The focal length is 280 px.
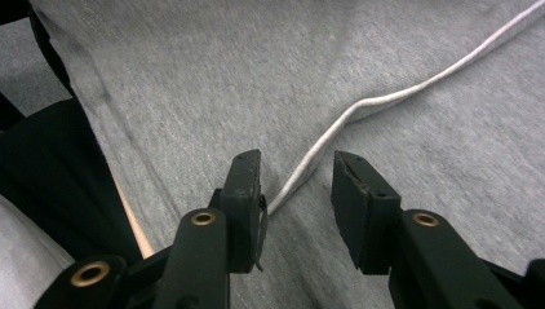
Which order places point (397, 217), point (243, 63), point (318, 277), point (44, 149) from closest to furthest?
point (397, 217) < point (318, 277) < point (243, 63) < point (44, 149)

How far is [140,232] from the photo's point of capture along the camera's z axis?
99 mm

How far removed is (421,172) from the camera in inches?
4.85

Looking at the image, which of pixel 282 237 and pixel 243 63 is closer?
pixel 282 237

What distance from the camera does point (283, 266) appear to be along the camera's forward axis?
9.4cm

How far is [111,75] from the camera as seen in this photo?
0.151 metres

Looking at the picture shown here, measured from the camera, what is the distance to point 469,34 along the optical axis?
152 mm

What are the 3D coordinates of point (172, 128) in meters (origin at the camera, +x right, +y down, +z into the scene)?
(-0.049, -0.013, 0.136)

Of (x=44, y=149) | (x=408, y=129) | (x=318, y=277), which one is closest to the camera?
(x=318, y=277)

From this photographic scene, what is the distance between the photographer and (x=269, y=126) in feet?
0.401

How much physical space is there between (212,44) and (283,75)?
4.6 centimetres

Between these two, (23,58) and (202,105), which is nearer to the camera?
(202,105)

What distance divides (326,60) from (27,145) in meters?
0.215

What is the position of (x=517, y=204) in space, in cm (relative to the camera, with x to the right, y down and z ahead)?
(10.1, 2.1, 11.5)

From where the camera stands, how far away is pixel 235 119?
0.453 ft

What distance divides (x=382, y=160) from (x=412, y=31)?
90mm

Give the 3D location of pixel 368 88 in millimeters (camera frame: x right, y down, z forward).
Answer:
(45, -31, 131)

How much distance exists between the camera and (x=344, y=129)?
0.123 metres

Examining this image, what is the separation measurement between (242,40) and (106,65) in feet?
0.251

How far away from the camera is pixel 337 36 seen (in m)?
0.155

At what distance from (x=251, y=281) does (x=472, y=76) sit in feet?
0.482

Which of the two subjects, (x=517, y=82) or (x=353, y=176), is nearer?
(x=353, y=176)
